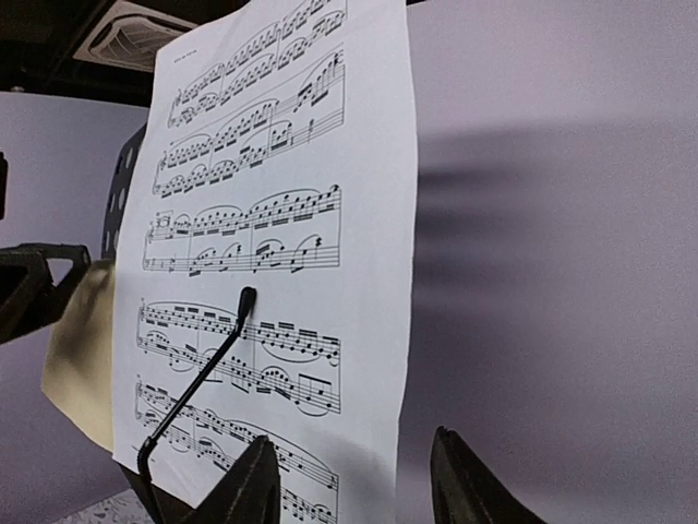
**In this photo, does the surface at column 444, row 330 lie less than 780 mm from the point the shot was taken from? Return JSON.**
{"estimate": true}

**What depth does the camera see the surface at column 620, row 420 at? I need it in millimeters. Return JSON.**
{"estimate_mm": 396}

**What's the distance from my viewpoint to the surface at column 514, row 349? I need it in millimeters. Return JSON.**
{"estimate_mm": 474}

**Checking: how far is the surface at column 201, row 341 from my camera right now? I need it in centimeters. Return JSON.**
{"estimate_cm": 16.4}

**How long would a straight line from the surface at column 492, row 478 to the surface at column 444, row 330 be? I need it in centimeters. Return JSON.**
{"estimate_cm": 47.4}

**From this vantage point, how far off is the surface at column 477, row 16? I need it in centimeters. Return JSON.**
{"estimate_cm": 44.0}

